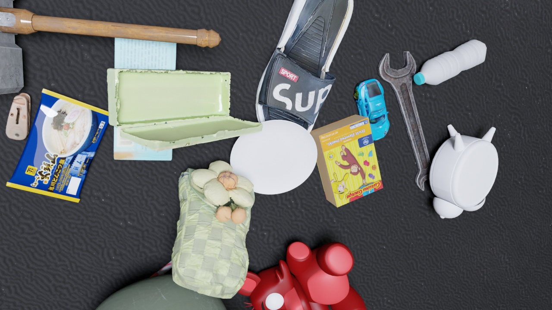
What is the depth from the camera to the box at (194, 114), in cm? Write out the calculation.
Edge pixels: (109, 121), (261, 124)
True size across the view ≈ 19.0 cm
Apparent size = sqrt((261 - 109)^2 + (124 - 121)^2) = 152 px
Focal length ≈ 400 px
Distance from the camera = focal length * true size / apparent size = 400 * 19.0 / 152 = 50.0 cm
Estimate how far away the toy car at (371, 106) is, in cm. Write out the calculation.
Edge pixels: (364, 80), (382, 138)
True size across the view ≈ 10.0 cm
Apparent size = sqrt((382 - 364)^2 + (138 - 80)^2) = 61 px
Distance from the camera = focal length * true size / apparent size = 400 * 10.0 / 61 = 65.6 cm
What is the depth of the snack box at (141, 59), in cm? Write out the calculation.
Edge pixels: (145, 40), (144, 160)
True size across the view ≈ 16.1 cm
Apparent size = sqrt((145 - 144)^2 + (160 - 40)^2) = 120 px
Distance from the camera = focal length * true size / apparent size = 400 * 16.1 / 120 = 53.7 cm
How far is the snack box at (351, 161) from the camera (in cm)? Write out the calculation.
Edge pixels: (337, 120), (355, 199)
True size across the view ≈ 13.4 cm
Apparent size = sqrt((355 - 337)^2 + (199 - 120)^2) = 81 px
Distance from the camera = focal length * true size / apparent size = 400 * 13.4 / 81 = 66.2 cm
